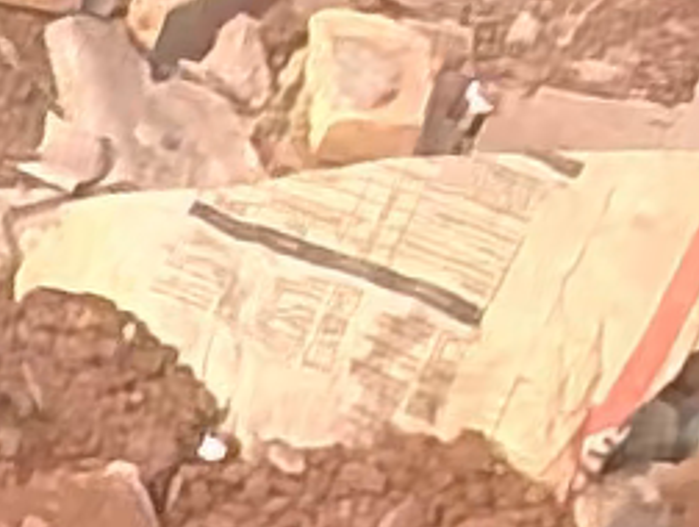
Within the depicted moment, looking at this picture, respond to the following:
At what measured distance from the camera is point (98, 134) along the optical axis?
4.238 feet

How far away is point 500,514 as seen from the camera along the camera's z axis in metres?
1.13

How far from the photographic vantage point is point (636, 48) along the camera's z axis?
143.4 cm

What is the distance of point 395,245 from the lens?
47.36 inches

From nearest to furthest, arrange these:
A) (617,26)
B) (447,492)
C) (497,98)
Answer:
(447,492) → (497,98) → (617,26)

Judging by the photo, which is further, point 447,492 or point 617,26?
point 617,26

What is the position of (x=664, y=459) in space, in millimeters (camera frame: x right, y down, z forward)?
(213, 132, 1206)

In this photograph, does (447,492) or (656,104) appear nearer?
(447,492)

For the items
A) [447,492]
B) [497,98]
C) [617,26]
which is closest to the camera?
[447,492]

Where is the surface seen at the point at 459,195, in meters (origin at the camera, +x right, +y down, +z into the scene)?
(0.076, -0.048, 1.217)

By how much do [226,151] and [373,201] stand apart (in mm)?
128

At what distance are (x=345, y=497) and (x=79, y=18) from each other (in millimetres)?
476

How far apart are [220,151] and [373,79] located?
12.7cm

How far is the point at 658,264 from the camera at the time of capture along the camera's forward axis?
3.974ft

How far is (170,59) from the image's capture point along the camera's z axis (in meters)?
1.40

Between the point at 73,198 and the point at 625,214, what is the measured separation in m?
0.39

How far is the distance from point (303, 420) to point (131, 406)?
115 millimetres

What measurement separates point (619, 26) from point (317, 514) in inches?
22.83

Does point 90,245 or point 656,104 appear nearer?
point 90,245

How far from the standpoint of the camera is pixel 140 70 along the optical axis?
4.391ft

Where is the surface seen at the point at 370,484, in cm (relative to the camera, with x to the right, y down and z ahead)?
(1.3, 14.2, 112.6)

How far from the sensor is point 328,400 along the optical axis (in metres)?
1.16

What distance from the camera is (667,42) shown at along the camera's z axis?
4.851 feet
